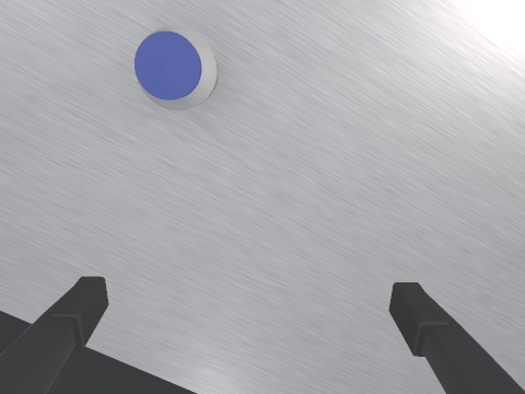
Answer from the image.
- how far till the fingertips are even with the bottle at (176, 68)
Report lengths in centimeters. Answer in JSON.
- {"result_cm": 8.9}
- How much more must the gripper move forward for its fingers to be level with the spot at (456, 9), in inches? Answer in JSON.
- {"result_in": 8.3}
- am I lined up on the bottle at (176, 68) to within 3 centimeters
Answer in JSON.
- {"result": false}
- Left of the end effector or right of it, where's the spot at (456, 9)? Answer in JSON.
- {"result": "right"}
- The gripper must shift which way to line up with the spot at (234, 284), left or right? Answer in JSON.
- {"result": "left"}
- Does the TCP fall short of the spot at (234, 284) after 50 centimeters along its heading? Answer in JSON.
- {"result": false}
